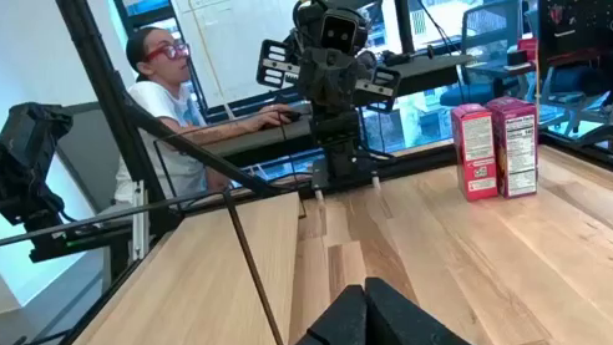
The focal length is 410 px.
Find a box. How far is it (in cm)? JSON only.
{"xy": [471, 117], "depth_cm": 53.7}
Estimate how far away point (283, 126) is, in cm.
121.0
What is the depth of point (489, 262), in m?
0.434
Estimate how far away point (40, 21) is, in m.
2.818
